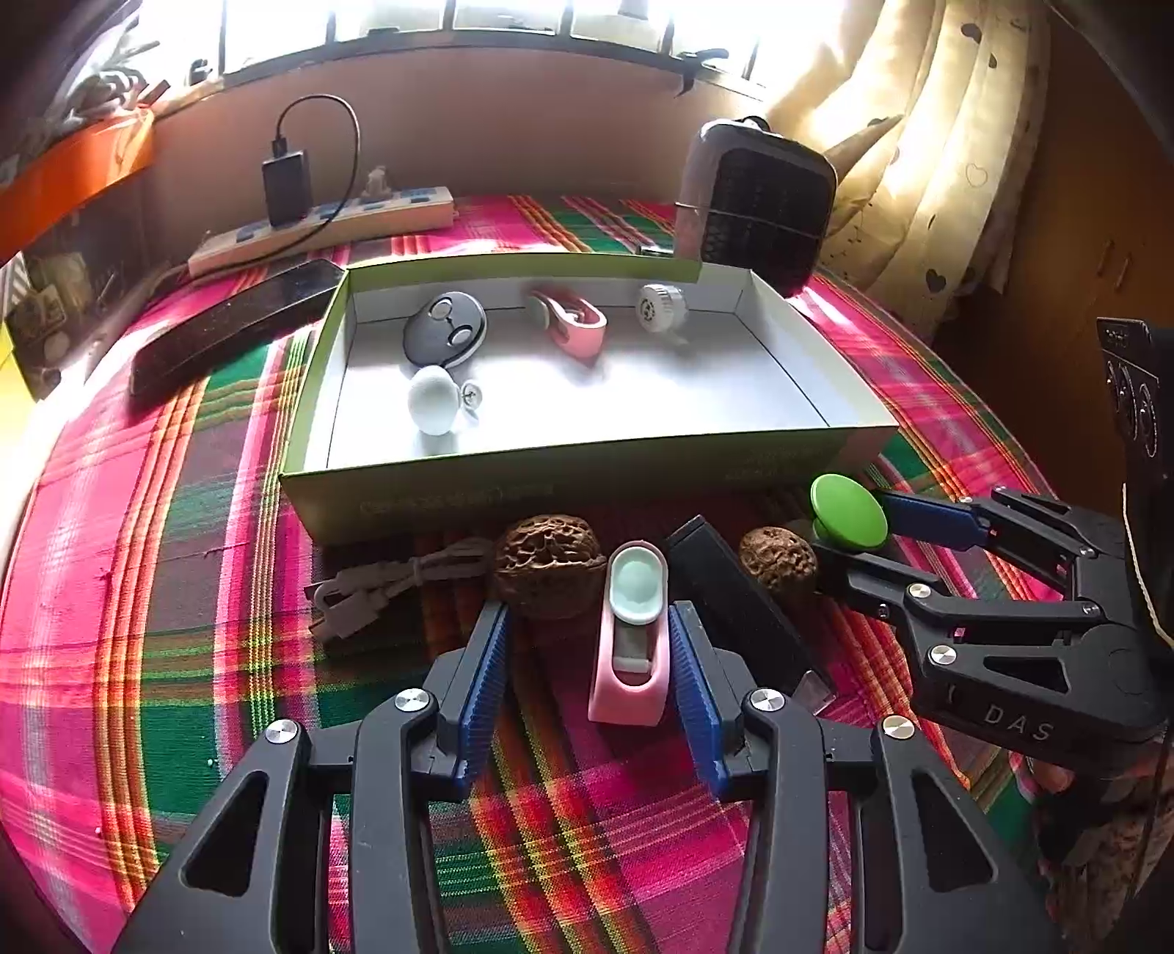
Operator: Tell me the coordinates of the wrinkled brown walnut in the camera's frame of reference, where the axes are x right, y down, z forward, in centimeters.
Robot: [-1.0, 1.7, 11.5]
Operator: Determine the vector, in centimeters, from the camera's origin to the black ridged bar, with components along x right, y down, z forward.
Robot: [3.9, 2.7, 11.3]
